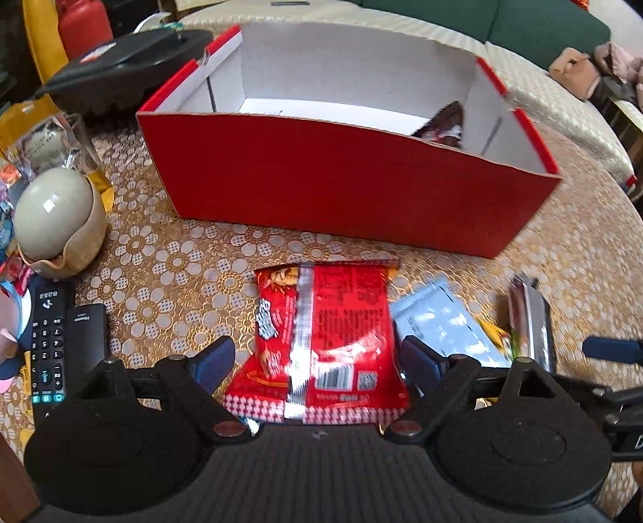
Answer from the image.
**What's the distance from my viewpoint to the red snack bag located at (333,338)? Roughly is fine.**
6 inches

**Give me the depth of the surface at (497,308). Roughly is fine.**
8 inches

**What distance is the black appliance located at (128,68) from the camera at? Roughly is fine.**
9 inches

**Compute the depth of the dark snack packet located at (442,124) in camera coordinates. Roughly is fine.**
7 inches

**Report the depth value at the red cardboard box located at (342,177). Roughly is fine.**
7 inches

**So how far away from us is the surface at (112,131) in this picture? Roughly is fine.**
12 inches

